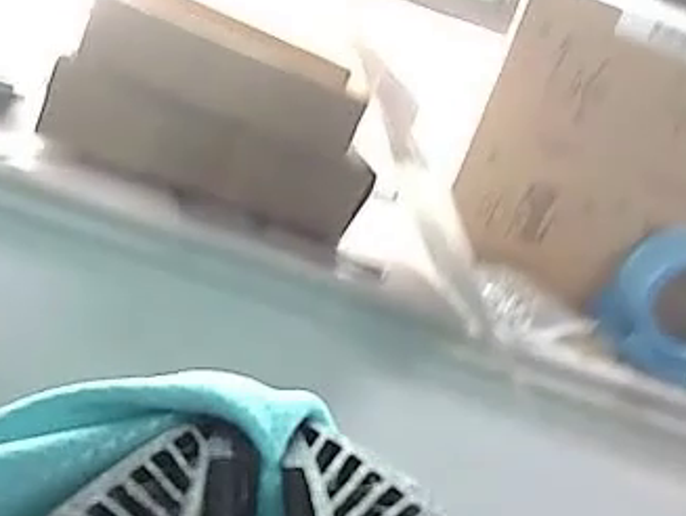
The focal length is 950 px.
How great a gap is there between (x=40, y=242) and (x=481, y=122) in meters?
0.29

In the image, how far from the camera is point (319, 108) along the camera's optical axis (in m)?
0.56

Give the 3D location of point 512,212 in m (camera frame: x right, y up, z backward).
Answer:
(0.115, 0.031, -0.652)

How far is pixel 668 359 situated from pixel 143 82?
36.4 centimetres

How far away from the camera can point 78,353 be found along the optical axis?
1.889 ft

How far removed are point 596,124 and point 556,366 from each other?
0.16m

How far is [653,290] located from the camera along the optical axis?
61.6cm

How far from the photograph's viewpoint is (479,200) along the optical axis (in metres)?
0.65

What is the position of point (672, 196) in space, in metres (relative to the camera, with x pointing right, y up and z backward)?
(0.215, 0.040, -0.637)

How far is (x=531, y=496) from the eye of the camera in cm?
61.4

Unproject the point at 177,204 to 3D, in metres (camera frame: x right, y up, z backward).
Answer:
(-0.099, 0.032, -0.564)

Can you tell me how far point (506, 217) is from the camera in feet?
2.14

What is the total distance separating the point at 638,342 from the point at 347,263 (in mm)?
192

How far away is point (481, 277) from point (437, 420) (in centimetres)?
10.1

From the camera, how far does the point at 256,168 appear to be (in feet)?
1.87

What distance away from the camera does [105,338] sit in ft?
1.88

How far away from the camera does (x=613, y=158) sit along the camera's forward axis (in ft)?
2.08

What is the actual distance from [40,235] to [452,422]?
0.28 m
